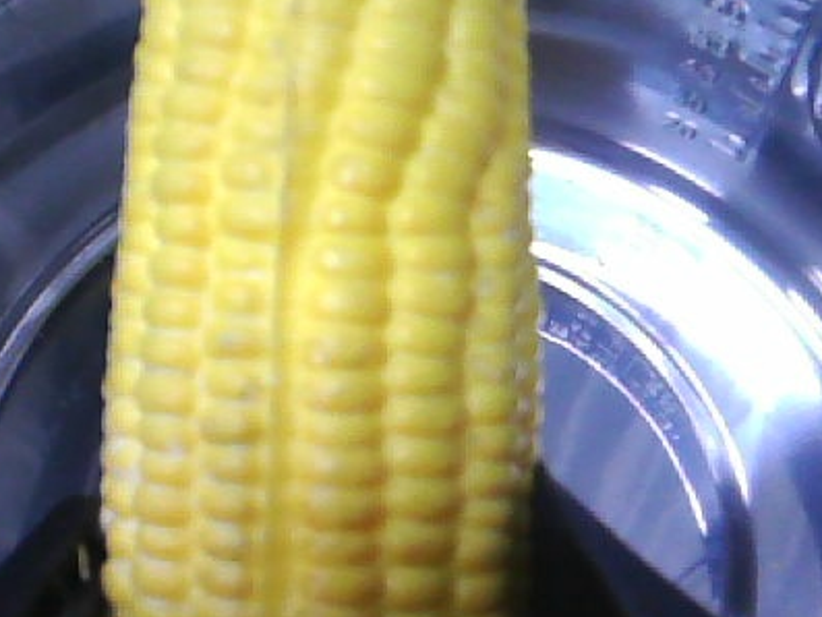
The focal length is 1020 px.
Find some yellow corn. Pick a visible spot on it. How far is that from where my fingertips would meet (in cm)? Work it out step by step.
Where the fingertips would meet: at (317, 568), depth ≈ 11.7 cm
Yellow corn: at (324, 379), depth ≈ 9.2 cm
Forward = object depth − fingertip depth = 9.2 − 11.7 = -2.5 cm
Right of the fingertips ≈ 0.0 cm
Down from the fingertips ≈ -2.4 cm
Total distance = √(forward² + right² + down²) = √((-2.5)² + 0.0² + (-2.4)²) = 3.5 cm
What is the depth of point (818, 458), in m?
0.197
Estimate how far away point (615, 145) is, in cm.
21.3
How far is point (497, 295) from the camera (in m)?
0.100
